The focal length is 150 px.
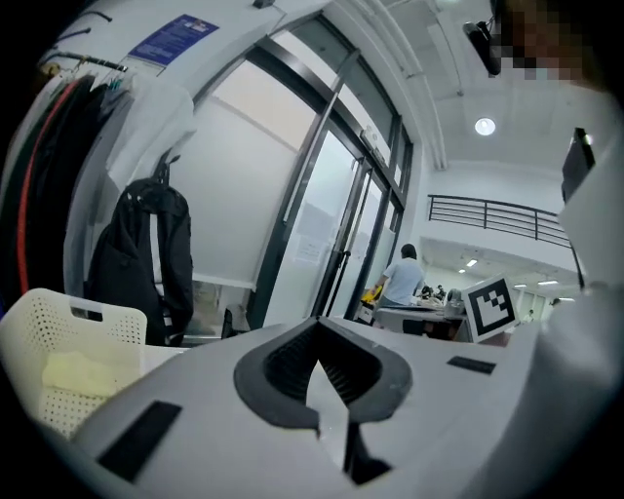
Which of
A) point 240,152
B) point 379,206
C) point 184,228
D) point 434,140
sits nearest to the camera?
point 184,228

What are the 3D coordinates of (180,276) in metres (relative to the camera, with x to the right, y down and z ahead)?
(-0.410, 0.094, 0.359)

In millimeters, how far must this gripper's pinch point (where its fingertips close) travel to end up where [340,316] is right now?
2293

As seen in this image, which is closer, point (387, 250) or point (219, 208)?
point (219, 208)

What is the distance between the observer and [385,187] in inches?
88.24

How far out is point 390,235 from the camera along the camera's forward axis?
2.765 meters

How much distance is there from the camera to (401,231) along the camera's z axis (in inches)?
113.66

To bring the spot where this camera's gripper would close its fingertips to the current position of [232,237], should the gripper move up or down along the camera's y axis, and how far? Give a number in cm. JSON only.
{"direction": "up", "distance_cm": 11.6}

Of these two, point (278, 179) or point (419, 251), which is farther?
point (419, 251)

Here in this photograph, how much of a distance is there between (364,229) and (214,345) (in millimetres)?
2129

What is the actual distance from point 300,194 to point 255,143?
1.769 ft

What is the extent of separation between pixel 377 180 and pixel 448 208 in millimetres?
2831

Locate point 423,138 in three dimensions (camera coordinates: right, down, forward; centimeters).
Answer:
(272.3, -267.2, 267.4)

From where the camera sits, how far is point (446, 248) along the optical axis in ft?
11.050

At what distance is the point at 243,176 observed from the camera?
3.063 ft

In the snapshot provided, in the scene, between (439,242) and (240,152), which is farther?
(439,242)

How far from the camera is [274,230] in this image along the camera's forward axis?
112.8cm

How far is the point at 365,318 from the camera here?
7.235 feet

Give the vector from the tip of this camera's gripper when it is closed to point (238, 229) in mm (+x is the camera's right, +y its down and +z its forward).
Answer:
(-553, -172, 883)

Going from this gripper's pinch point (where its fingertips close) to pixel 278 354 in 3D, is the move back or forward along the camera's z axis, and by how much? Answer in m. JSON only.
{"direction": "back", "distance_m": 0.046}

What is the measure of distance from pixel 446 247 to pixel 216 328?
511.2 cm

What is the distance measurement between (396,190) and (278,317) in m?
2.778

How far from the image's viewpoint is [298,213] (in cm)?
126.9

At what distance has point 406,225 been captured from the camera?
2.838 meters

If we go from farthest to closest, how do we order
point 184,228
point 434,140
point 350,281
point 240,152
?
point 434,140, point 350,281, point 240,152, point 184,228

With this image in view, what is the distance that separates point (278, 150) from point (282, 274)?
1.052 metres

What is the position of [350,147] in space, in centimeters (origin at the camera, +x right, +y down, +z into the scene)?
(42.9, -116.2, 152.7)
